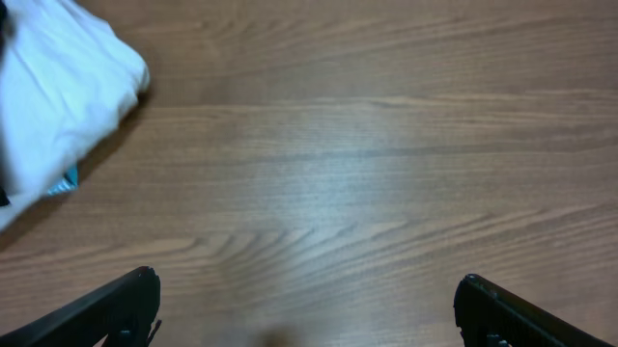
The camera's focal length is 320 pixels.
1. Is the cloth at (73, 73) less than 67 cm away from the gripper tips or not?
Yes.
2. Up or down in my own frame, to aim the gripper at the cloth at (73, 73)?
Up.
